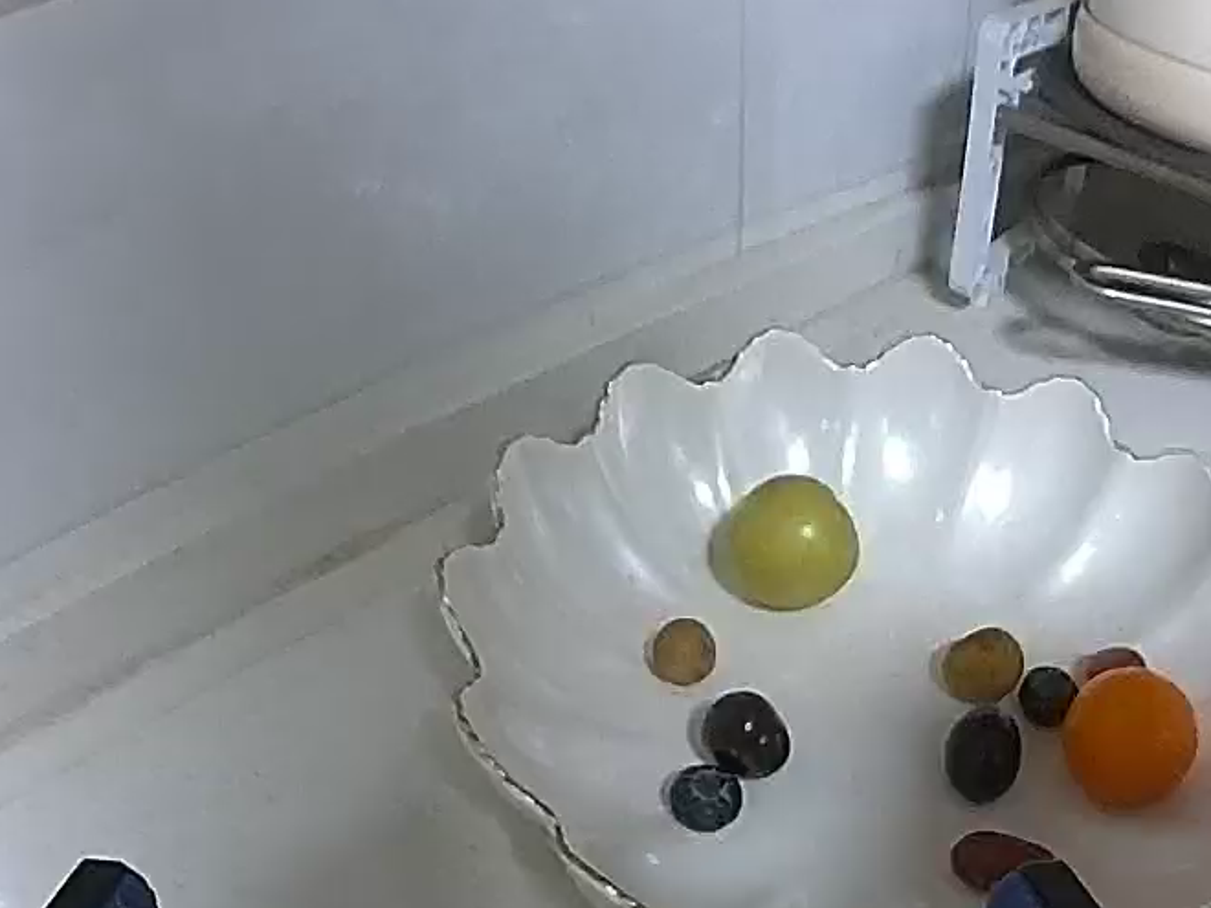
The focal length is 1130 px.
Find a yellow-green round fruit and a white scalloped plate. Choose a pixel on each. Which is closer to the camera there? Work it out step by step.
Yellow-green round fruit: pixel (782, 547), depth ≈ 38.3 cm
White scalloped plate: pixel (997, 505), depth ≈ 42.2 cm
Depths: 38.3 < 42.2
Closer: yellow-green round fruit
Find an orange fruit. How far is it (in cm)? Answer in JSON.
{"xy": [1129, 738], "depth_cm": 31.9}
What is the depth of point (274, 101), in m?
0.35
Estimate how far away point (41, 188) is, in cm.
31.6
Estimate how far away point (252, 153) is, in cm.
35.8
